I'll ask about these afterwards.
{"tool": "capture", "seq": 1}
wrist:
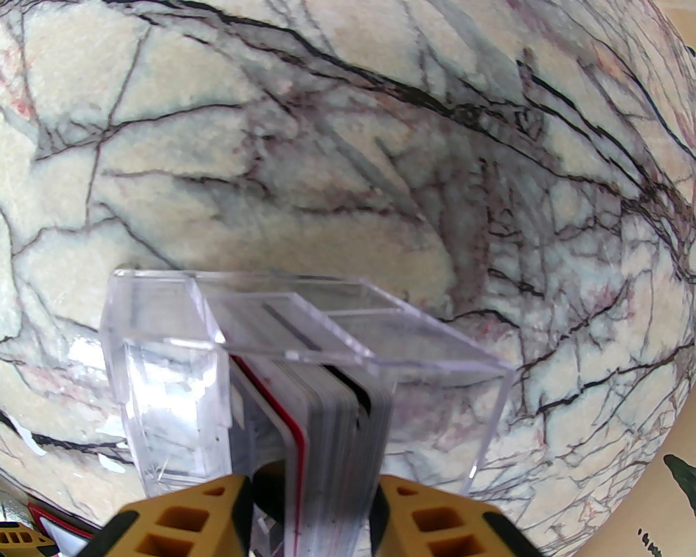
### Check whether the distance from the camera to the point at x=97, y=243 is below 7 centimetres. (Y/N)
N

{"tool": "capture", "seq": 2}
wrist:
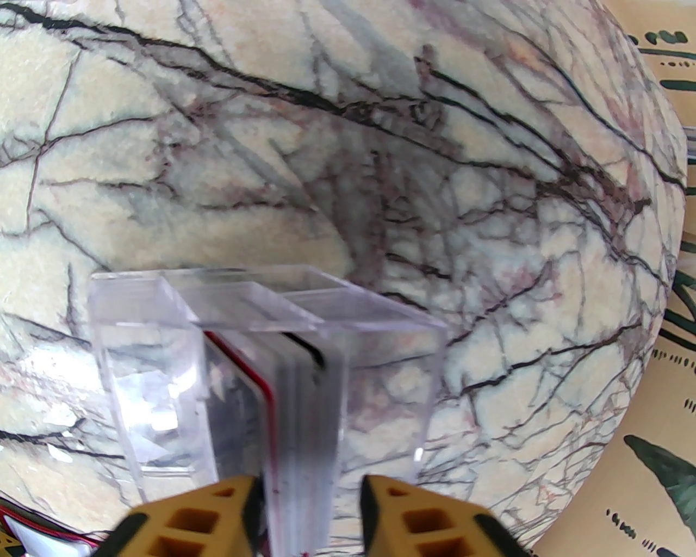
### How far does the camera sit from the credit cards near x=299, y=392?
Roughly 8 centimetres

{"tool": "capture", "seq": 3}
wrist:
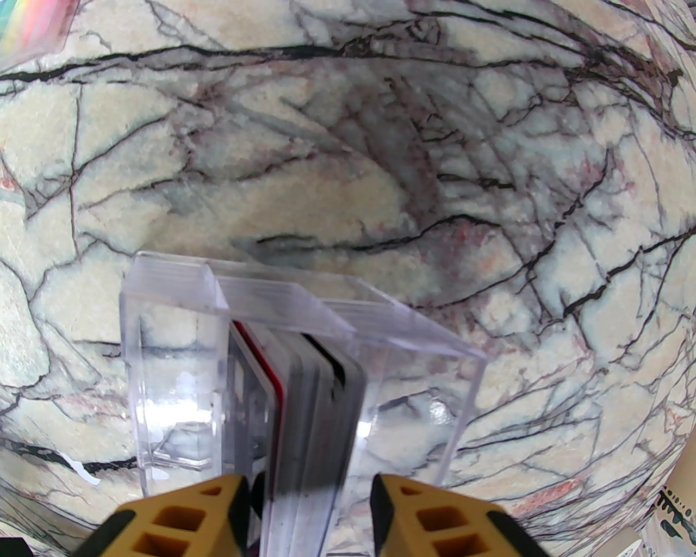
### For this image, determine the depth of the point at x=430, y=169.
Roughly 13 centimetres

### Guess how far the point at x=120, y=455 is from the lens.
Roughly 16 centimetres

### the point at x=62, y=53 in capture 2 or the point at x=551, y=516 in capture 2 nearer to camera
The point at x=62, y=53 in capture 2

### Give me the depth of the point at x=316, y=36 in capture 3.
Roughly 12 centimetres

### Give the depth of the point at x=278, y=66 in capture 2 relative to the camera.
Roughly 12 centimetres

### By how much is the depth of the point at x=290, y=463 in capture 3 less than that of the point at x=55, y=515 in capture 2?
7 centimetres

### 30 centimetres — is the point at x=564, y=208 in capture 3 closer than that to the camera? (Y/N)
Y

